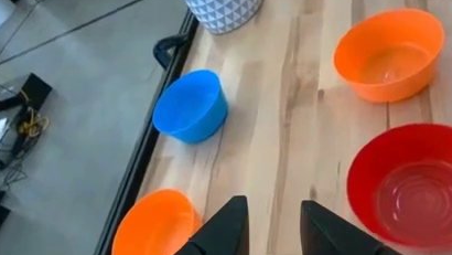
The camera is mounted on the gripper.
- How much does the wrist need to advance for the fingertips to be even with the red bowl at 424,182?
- The red bowl at 424,182: 214 mm.
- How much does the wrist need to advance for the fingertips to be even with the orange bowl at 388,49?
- The orange bowl at 388,49: 377 mm.
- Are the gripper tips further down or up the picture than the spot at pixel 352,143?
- In the picture, the gripper tips appear further down.
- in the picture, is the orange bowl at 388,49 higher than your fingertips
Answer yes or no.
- Yes.
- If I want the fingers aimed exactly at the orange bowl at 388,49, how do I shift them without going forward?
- Approximately 174 mm to the right and 24 mm up.
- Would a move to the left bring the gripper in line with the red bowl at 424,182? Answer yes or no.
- No.
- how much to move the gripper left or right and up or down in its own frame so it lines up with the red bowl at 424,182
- To line the gripper up with the red bowl at 424,182 in its own frame, it should move 162 mm to the right and 88 mm down.
